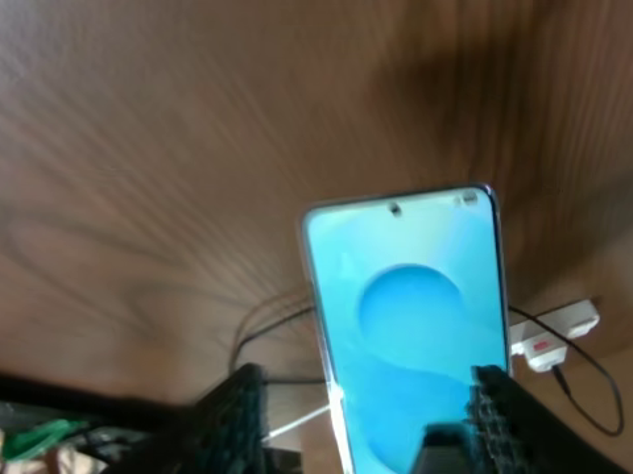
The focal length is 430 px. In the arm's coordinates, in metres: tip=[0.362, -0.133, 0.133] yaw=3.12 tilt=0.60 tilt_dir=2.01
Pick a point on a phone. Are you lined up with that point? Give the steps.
Phone: at (404, 250)
Spot straight below the gripper: (265, 39)
Offset right in the picture ≈ 0.029 m
Offset up in the picture ≈ -0.031 m
Picture right, in the arm's axes = (cos(yaw), sin(yaw)) = (cos(3.12), sin(3.12)) = (-1.000, 0.022)
Picture up, in the arm's axes = (-sin(yaw), cos(yaw)) = (-0.022, -1.000)
Move = offset right × picture right + offset up × picture up = 0.029 × (-1.000, 0.022) + (-0.031) × (-0.022, -1.000) = (-0.028, 0.032) m
Goal = tip + move = (0.362, -0.133) + (-0.028, 0.032) = (0.334, -0.101) m
Length of the move = √((-0.028)² + 0.032²) = 0.043 m
Lined up (within 0.02 m)? 0.043 ≥ 0.02, so no
